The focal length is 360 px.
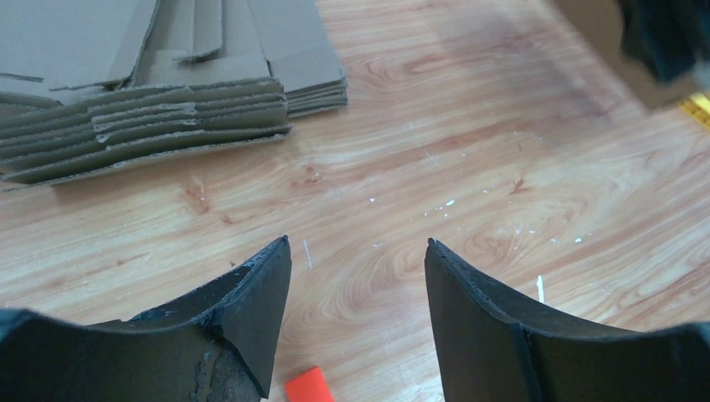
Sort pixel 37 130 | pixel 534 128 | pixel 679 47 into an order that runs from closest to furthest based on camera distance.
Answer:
1. pixel 37 130
2. pixel 679 47
3. pixel 534 128

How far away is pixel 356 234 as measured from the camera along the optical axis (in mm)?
291

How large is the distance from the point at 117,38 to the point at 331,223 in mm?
211

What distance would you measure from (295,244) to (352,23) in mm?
250

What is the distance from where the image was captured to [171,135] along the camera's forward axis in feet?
0.742

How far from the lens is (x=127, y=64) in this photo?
25.7 cm

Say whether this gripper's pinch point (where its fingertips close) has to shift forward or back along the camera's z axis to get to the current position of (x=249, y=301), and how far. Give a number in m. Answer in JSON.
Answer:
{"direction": "back", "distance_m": 0.059}

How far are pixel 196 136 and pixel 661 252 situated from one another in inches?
16.41

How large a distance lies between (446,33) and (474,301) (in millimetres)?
390

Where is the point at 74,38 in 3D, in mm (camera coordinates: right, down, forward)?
(-213, -124, 266)

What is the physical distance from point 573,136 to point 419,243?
0.220m

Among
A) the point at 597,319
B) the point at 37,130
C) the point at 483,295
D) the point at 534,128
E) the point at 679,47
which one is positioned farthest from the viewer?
the point at 534,128

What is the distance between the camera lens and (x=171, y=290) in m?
0.249

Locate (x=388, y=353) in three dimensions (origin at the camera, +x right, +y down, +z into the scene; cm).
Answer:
(1.9, 10.8, 26.0)

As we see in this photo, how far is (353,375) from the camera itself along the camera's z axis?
25.0 cm

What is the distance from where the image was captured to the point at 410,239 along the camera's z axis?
298 millimetres

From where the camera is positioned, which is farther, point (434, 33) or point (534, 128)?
point (434, 33)

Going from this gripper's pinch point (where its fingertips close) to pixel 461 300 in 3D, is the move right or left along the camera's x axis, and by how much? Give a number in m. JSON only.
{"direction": "right", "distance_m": 0.028}

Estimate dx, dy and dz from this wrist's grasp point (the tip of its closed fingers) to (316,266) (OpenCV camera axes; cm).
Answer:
(-3.3, 3.0, 12.6)

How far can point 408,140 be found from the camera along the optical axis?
1.107ft

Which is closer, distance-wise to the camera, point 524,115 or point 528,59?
point 524,115

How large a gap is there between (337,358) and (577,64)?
1.398ft

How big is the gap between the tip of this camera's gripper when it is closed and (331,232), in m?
0.140

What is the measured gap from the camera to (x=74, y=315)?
233 millimetres

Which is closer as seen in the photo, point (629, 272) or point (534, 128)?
point (629, 272)

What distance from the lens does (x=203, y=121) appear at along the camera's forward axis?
23.3 cm

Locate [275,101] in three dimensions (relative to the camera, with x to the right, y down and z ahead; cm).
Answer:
(-5.9, -6.9, 24.5)
